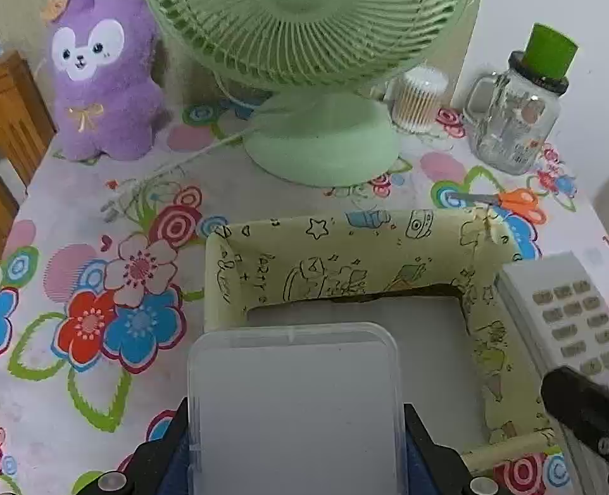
Q: quick check: the tray at <354, 245> or the remote at <576, 328> closer to cam? Reply in plain English.
A: That's the remote.
Q: Does the point at <213, 122> appear closer to the camera than the point at <249, 60> in this picture?
A: No.
Q: Is the gap between the camera and the point at <364, 426> smaller than 0.05m?
A: No.
Q: Which is the more faraway one, the point at <242, 394> or the point at <36, 132>? Reply in plain English.
A: Farther: the point at <36, 132>
Q: Which is further off, the point at <271, 106> or the point at <510, 292>? Reply in plain English.
A: The more distant is the point at <271, 106>.
Q: how far the remote at <576, 328> from the point at <36, 132>
[metres] Reply in plain English.
A: It's about 0.566m.
